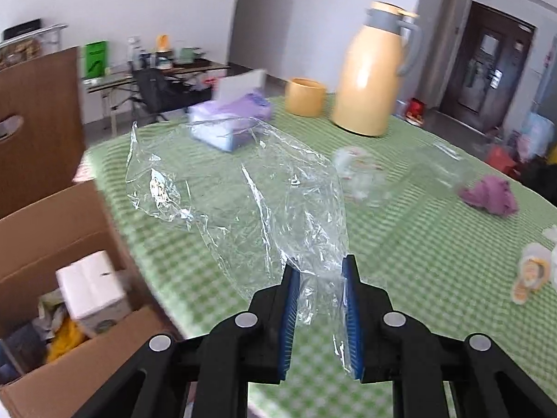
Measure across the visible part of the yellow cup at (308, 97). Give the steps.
Real size ≈ 9.4 cm
Edges: (285, 94), (324, 100)
Size in pixels = √((324 - 285)² + (100 - 94)²) = 39 px
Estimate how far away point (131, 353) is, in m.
0.243
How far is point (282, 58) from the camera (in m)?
3.420
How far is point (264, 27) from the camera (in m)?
3.355
